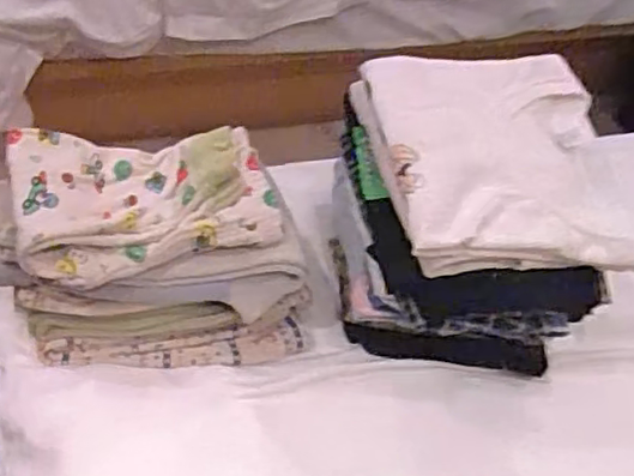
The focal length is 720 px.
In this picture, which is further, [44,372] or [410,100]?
[410,100]

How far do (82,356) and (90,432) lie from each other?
0.253 feet

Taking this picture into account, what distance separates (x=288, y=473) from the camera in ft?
2.06

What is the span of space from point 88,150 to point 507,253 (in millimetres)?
372

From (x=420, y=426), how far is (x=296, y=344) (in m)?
0.13

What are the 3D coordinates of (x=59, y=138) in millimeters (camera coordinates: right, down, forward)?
(-241, -94, 646)

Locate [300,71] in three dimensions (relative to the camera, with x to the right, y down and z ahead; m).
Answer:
(-0.039, -0.357, 1.565)

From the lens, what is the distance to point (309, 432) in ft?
2.16

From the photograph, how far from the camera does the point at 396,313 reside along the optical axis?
714 millimetres

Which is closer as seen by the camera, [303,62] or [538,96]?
[538,96]

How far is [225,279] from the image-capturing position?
65.6 cm

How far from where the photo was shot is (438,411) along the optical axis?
718 mm

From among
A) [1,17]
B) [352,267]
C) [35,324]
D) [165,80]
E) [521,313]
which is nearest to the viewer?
[35,324]

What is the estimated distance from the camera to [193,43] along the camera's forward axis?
4.558 ft

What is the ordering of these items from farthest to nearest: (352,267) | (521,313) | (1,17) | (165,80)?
(165,80) → (1,17) → (352,267) → (521,313)

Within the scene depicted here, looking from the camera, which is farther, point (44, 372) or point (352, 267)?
point (352, 267)

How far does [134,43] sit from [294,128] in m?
0.53

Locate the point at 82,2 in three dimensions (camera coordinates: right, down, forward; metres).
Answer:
(-0.400, -0.407, 1.176)

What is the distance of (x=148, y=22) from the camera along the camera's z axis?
1272 mm

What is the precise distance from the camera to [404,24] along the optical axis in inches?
62.18

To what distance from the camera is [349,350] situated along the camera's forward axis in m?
0.74

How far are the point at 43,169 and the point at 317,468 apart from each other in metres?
0.35

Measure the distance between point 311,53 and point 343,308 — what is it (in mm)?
884
